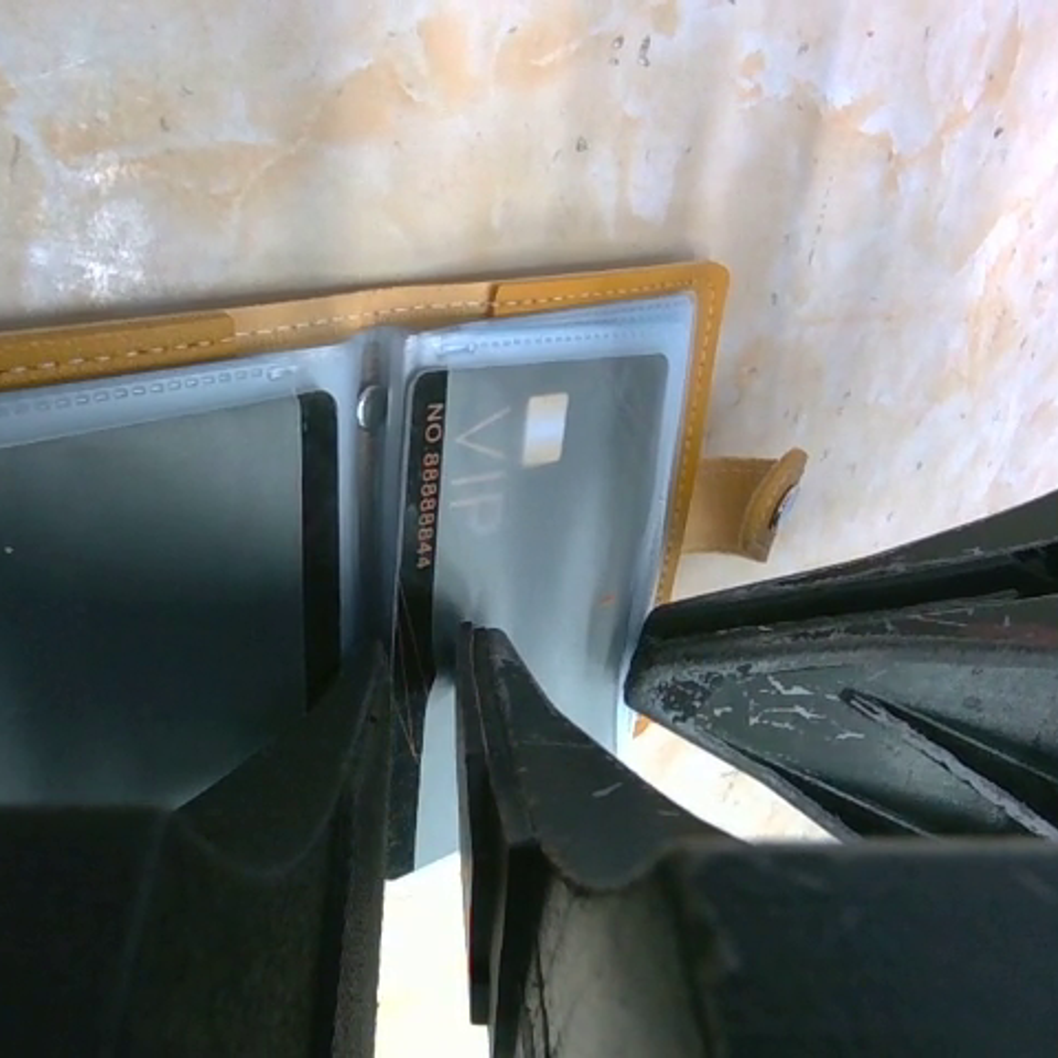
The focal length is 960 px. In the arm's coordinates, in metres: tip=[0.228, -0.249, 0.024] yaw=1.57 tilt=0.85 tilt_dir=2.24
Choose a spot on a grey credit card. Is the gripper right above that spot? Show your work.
Grey credit card: at (534, 474)
Where the gripper would land: (429, 648)
Error right in the image ≈ 0.021 m
Error up in the image ≈ 0.025 m
Image right, in the arm's axes = (cos(yaw), sin(yaw)) = (cos(1.57), sin(1.57)) = (0.001, 1.000)
Image up, in the arm's axes = (-sin(yaw), cos(yaw)) = (-1.000, 0.001)
Move = error right × image right + error up × image up = 0.021 × (0.001, 1.000) + 0.025 × (-1.000, 0.001) = (-0.025, 0.021) m
New position = tip + move = (0.228, -0.249) + (-0.025, 0.021) = (0.203, -0.228) m
Length of the move = √((-0.025)² + 0.021²) = 0.033 m
Lined up (within 0.02 m)? 0.033 ≥ 0.02, so no
